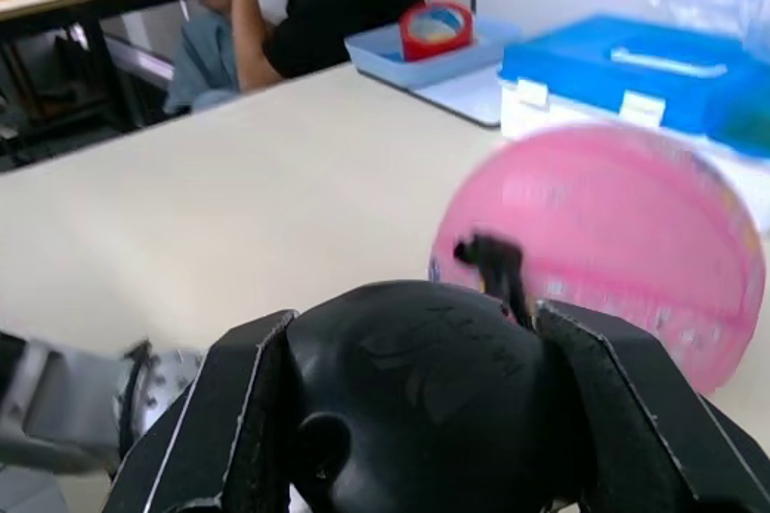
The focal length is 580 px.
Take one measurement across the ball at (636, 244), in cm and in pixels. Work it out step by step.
Real span ≈ 15.4 cm
Edge pixels: (473, 175), (761, 297)
Span in the image = sqrt((761 - 473)^2 + (297 - 175)^2) = 313 px
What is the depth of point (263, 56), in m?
1.19
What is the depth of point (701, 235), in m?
0.26
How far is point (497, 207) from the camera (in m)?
0.29
